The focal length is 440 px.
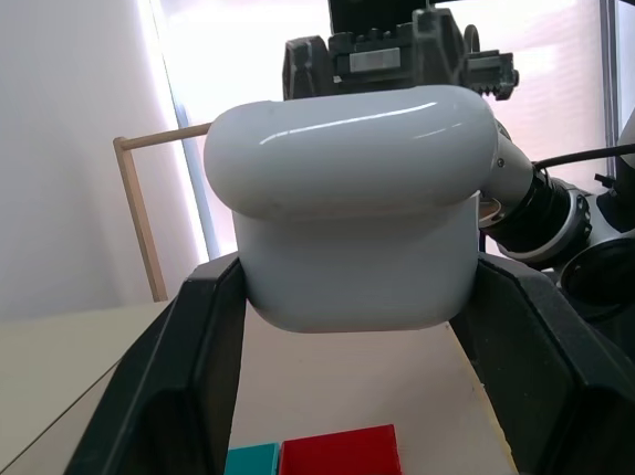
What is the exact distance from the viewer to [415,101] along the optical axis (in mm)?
73

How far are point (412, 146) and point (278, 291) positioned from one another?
1.59 inches

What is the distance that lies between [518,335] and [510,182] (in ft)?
0.77

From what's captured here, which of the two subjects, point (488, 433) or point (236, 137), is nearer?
point (236, 137)

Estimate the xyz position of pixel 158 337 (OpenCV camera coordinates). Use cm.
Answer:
(-2.4, 1.5, 6.7)

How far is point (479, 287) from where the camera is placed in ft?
0.29

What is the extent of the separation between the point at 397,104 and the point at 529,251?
0.28 metres

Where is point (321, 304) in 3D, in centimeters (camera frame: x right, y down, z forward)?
(0.1, 1.4, 9.1)

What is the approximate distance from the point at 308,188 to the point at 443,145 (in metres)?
0.02

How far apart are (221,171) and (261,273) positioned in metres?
0.02

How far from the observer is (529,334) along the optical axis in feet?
0.23

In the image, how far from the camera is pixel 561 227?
302 mm

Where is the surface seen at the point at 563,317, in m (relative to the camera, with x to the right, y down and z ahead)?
(0.038, 0.012, 0.066)

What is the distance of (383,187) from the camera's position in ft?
0.24

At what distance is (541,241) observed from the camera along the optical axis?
0.31 m

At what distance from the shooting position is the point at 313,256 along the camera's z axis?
88mm

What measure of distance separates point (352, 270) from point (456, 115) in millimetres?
35

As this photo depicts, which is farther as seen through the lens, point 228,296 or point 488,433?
point 488,433

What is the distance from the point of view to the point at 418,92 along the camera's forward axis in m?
0.07

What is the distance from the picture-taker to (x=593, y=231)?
308 millimetres

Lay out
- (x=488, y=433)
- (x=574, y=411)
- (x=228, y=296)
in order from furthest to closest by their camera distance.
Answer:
(x=488, y=433), (x=228, y=296), (x=574, y=411)

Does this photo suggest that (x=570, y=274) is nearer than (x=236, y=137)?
No

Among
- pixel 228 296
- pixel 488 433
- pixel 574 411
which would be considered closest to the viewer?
pixel 574 411
